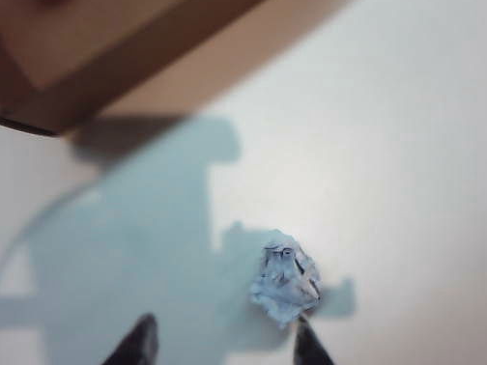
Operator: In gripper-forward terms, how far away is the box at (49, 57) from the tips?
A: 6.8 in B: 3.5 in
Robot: A
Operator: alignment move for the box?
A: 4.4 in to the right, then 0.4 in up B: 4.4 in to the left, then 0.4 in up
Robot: B
